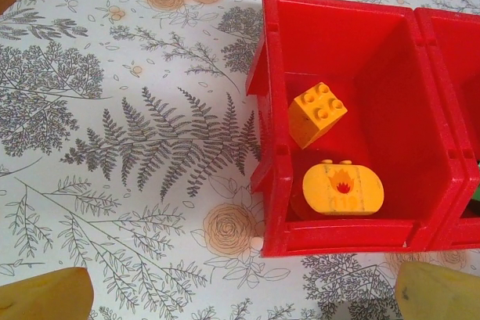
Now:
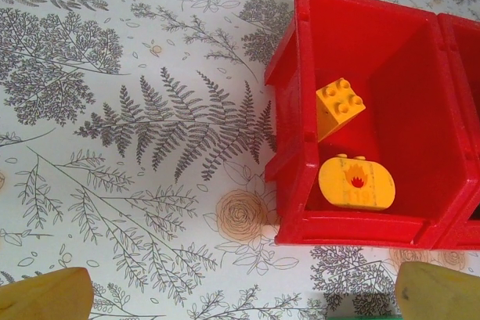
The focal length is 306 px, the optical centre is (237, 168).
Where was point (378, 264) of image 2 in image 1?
[373, 269]
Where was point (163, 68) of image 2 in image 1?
[144, 88]
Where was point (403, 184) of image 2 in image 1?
[392, 185]
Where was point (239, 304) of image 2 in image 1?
[231, 319]
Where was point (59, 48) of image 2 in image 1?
[42, 78]
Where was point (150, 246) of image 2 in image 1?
[139, 267]
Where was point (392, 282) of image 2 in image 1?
[389, 285]
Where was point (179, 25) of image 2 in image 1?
[158, 43]
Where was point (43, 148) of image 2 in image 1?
[31, 178]
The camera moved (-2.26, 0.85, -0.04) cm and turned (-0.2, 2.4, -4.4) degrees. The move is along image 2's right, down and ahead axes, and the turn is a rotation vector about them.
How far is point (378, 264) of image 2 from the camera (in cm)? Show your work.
Match in image 1: (373, 269)
Lens distortion: small
Without the rotation = (373, 269) rotated by (0.2, -2.4, 4.4) degrees = (350, 276)
Shift in x = 350 - 378 = -28 px
Pixels from centre = 350 - 237 = 113 px
Depth = (focal length · move right - pixels from centre · move ahead) / shift = (306 · (-2.26) - 113 · (-0.04)) / (-28) = (-691.56 - (-4.52)) / (-28) = -687.04 / (-28) = 24.5 cm
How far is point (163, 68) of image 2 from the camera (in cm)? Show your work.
Match in image 1: (144, 88)
Lens distortion: small
Without the rotation = (144, 88) rotated by (0.2, -2.4, 4.4) degrees = (136, 78)
Shift in x = 136 - 163 = -27 px
Pixels from centre = 136 - 237 = -101 px
Depth = (focal length · move right - pixels from centre · move ahead) / shift = (306 · (-2.26) - (-101) · (-0.04)) / (-27) = (-691.56 - 4.04) / (-27) = -695.6 / (-27) = 25.8 cm
